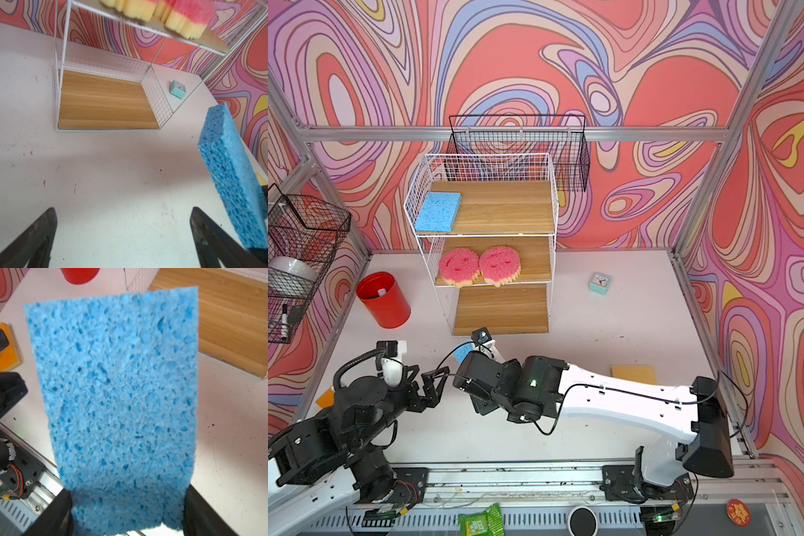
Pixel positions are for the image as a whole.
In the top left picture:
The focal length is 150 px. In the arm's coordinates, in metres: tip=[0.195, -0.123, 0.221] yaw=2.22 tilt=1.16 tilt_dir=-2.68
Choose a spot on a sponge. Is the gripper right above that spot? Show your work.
Sponge: at (232, 181)
Where the gripper would land: (69, 241)
Error right in the image ~ 0.063 m
Error up in the image ~ 0.019 m
Image right, in the arm's axes = (cos(yaw), sin(yaw)) = (cos(2.22), sin(2.22)) = (-0.605, 0.797)
Image up, in the arm's axes = (-sin(yaw), cos(yaw)) = (-0.797, -0.605)
Move = error right * image right + error up * image up = 0.063 * (-0.605, 0.797) + 0.019 * (-0.797, -0.605) = (-0.053, 0.039) m
New position = tip + move = (0.195, -0.123) + (-0.053, 0.039) = (0.142, -0.084) m
Distance to move = sqrt((-0.053)**2 + 0.039**2) = 0.066 m
Lined up (within 0.02 m)? 0.066 >= 0.02, so no
